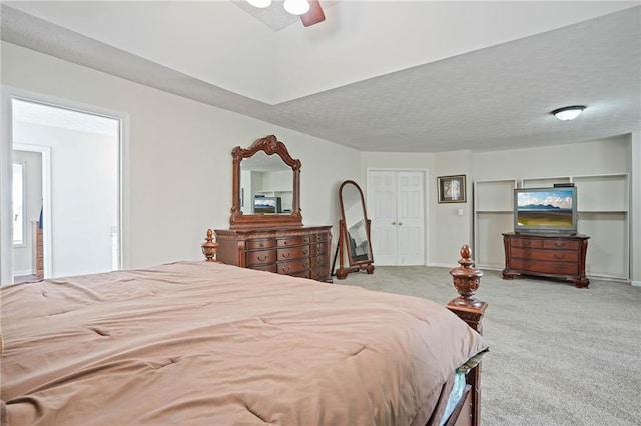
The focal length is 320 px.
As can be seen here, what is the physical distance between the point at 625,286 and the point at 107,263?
7.90m

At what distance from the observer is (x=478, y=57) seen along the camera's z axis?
258 cm

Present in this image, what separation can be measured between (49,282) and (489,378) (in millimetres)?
2760

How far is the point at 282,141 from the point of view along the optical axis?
477 cm

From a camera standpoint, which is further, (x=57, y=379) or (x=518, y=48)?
(x=518, y=48)

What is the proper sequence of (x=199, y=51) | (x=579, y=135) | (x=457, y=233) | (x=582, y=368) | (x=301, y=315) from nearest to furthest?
(x=301, y=315) → (x=582, y=368) → (x=199, y=51) → (x=579, y=135) → (x=457, y=233)

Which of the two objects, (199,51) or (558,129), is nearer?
(199,51)

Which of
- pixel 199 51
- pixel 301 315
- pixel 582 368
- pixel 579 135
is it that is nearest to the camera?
pixel 301 315

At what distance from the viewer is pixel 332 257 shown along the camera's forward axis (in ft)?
19.2

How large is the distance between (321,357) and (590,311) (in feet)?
14.0

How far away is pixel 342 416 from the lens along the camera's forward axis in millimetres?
637

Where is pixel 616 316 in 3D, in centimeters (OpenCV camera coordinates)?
(319, 112, 349)

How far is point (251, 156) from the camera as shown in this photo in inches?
165

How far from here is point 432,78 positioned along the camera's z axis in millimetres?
2992

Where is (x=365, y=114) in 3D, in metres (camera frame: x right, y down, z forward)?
(0.57, -1.25, 4.11)

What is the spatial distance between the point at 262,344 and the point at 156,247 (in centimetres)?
275

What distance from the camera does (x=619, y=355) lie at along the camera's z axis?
256 cm

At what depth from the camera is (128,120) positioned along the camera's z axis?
2979 mm

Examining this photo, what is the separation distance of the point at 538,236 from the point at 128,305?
19.1 ft

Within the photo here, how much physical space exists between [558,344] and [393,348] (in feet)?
8.98

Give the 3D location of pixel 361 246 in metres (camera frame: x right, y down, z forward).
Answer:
(0.76, 0.63, 6.04)

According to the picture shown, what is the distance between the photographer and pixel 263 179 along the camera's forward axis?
4.39 m

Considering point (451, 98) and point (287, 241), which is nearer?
point (451, 98)
